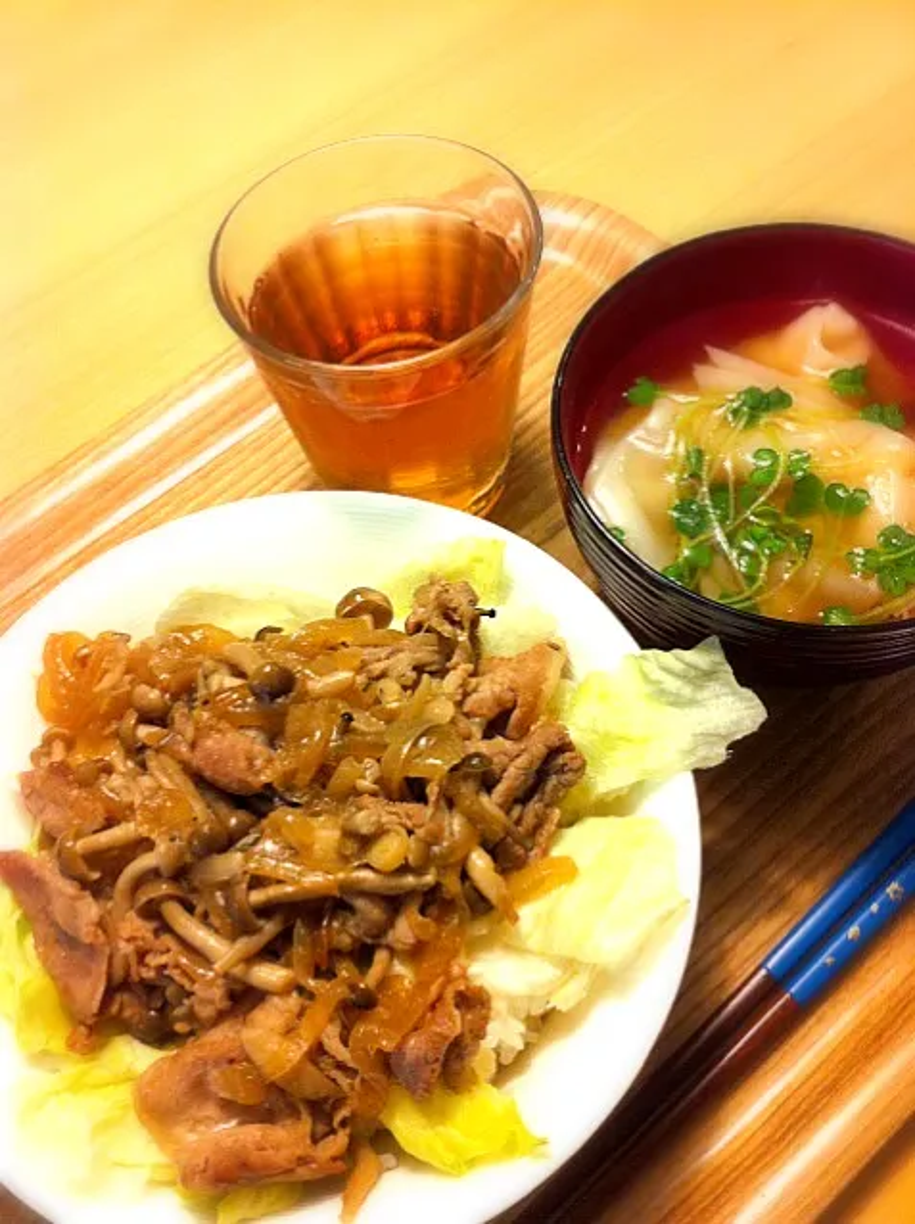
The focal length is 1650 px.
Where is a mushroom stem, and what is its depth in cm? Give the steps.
Location: (221, 950)
Endpoints: (162, 910), (288, 990)
Size in pixels = √((288 − 162)² + (990 − 910)²) = 149 px
Physical size ≈ 3.4 cm
Distance = focal length × physical size / size in pixels = 1650 × 3.4 / 149 = 37.7 cm
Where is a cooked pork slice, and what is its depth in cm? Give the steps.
Location: (229, 1123)
Endpoints: (144, 1073), (336, 1173)
Size in pixels = √((336 − 144)² + (1173 − 1073)²) = 216 px
Physical size ≈ 4.8 cm
Distance = focal length × physical size / size in pixels = 1650 × 4.8 / 216 = 36.7 cm
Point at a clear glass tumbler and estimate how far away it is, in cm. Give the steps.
Location: (388, 309)
Endpoints: (342, 144), (445, 501)
Size in pixels = √((445 − 342)² + (501 − 144)²) = 372 px
Physical size ≈ 11.2 cm
Distance = focal length × physical size / size in pixels = 1650 × 11.2 / 372 = 49.7 cm
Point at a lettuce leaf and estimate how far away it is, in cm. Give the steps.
Location: (578, 925)
Endpoints: (484, 1044), (664, 829)
Size in pixels = √((664 − 484)² + (1044 − 829)²) = 280 px
Physical size ≈ 6.4 cm
Distance = focal length × physical size / size in pixels = 1650 × 6.4 / 280 = 37.7 cm
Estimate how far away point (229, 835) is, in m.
0.384
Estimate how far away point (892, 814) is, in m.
0.448
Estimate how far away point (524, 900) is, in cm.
38.3
